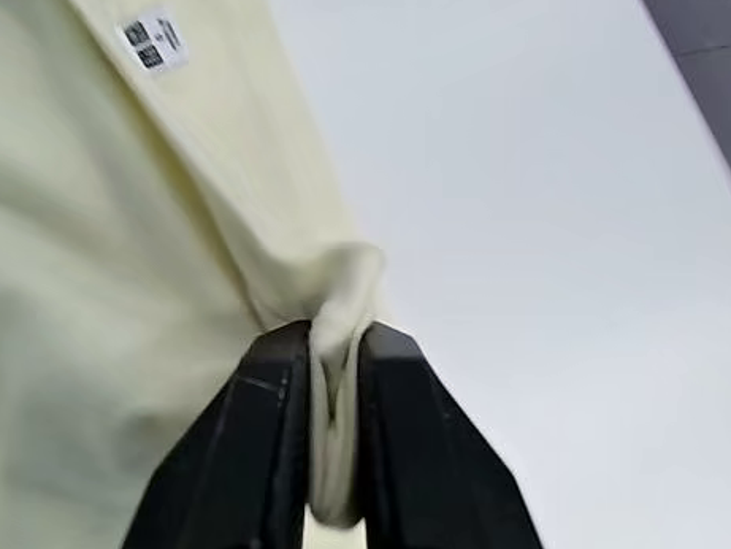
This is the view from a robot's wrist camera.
Prompt: how far away is the surface at [200, 76] from the surface at [187, 70]
Response: 0.4 cm

Prompt: Please tell me the depth of the surface at [359, 197] as seen from the camera.
Response: 17.2 cm

Prompt: Which is the closer of the two, the surface at [156, 49] or the surface at [276, 394]?
Response: the surface at [276, 394]

Prompt: Camera distance of the surface at [187, 70]?
Response: 15.5 cm

Prompt: What's the distance to the surface at [490, 491] from the camera position?
Response: 6.0 cm

Prompt: The surface at [359, 197] from the surface at [276, 394], distance?
Response: 11.5 cm

